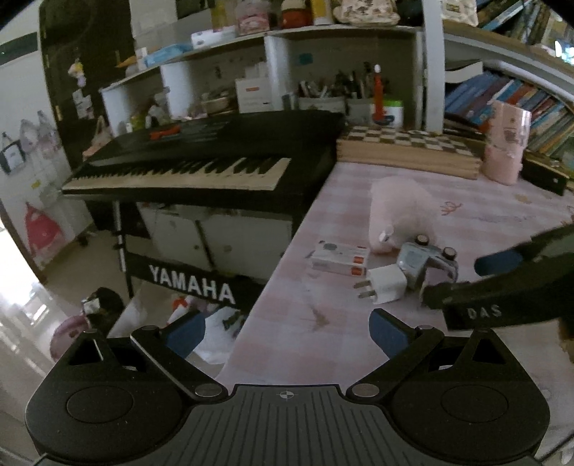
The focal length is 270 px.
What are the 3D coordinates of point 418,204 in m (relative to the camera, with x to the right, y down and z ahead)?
(0.131, -0.044, 0.246)

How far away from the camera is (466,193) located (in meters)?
0.37

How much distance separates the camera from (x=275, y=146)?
51.0 cm

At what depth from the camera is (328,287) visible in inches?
10.00

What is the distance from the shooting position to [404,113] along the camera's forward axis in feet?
2.13

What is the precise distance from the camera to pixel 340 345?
0.20m

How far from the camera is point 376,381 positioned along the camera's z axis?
0.06 meters

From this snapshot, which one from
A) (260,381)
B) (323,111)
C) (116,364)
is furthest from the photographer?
(323,111)

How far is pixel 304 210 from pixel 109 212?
1.98 meters

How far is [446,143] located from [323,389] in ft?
1.83

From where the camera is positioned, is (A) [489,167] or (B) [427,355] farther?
(A) [489,167]

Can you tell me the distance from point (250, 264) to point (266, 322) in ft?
2.95

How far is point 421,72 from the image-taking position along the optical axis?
18.81 inches

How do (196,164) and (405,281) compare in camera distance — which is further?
(196,164)

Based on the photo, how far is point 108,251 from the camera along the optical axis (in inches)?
65.07

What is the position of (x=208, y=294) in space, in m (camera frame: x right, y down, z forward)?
(-0.267, 0.157, 0.858)

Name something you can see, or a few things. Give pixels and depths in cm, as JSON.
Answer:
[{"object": "pink cylinder", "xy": [506, 142], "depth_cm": 35.3}, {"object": "black Yamaha keyboard", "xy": [200, 165], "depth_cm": 52.9}, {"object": "chessboard box", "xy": [405, 146], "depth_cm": 43.6}, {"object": "car", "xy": [427, 261], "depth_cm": 21.4}]

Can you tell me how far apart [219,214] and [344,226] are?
76.2 centimetres
